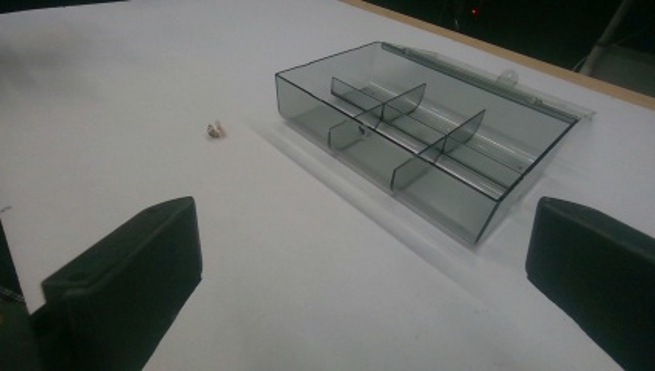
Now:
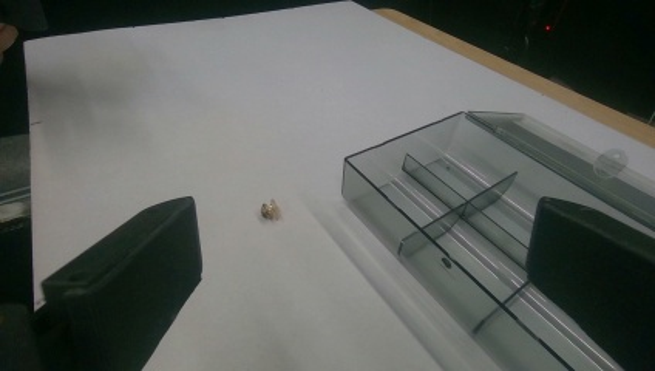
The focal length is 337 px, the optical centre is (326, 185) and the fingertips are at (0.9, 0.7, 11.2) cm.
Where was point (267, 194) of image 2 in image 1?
[212, 119]
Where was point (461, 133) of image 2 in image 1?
[380, 63]
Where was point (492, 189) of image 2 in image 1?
[406, 95]
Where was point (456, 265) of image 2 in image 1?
[373, 131]
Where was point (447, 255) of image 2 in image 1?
[363, 125]
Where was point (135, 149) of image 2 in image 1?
[82, 100]
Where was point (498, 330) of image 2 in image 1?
[416, 187]
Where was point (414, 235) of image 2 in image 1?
[342, 125]
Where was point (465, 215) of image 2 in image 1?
[386, 118]
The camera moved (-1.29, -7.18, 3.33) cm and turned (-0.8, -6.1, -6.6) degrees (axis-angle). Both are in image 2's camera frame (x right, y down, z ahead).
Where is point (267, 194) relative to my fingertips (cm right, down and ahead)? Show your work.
Same point in image 1: (212, 119)
Lens distortion: small
With the camera's turn undone = (212, 119) rotated by (0.8, 6.1, 6.6) degrees = (259, 106)
Parallax in y = 106 - 194 = -88 px
Pixels from centre = 106 - 185 = -79 px
Depth = (focal length × move down - pixels from centre × move ahead) / parallax = (337 × (-7.18) - (-79) × 3.33) / (-88) = (-2419.66 - (-263.07)) / (-88) = -2156.59 / (-88) = 24.5 cm
Right of the camera = (x - centre x) × depth / focal length = (267 - 326) × 24.5 / 337 = -4.3 cm
Down from the camera = (y - centre y) × depth / focal length = (194 - 185) × 24.5 / 337 = 0.7 cm
Offset = (right, down, depth) - fingertips = (-4.3, 0.7, 24.5) - (0.9, 0.7, 11.2) = (-5.2, 0.0, 13.3) cm
If I closed now, would that point be between the fingertips? no
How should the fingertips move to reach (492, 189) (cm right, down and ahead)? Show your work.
Same point in image 1: (406, 95)
Lens distortion: small
With the camera's turn undone = (406, 95) rotated by (0.8, 6.1, 6.6) degrees = (456, 99)
Parallax in y = 99 - 189 = -90 px
Pixels from centre = 99 - 185 = -86 px
Depth = (focal length × move down - pixels from centre × move ahead) / parallax = (337 × (-7.18) - (-86) × 3.33) / (-90) = (-2419.66 - (-286.38)) / (-90) = -2133.28 / (-90) = 23.7 cm
Right of the camera = (x - centre x) × depth / focal length = (492 - 326) × 23.7 / 337 = 11.7 cm
Down from the camera = (y - centre y) × depth / focal length = (189 - 185) × 23.7 / 337 = 0.3 cm
Offset = (right, down, depth) - fingertips = (11.7, 0.3, 23.7) - (0.9, 0.7, 11.2) = (10.8, -0.4, 12.5) cm
If I closed now, would that point be between the fingertips? no
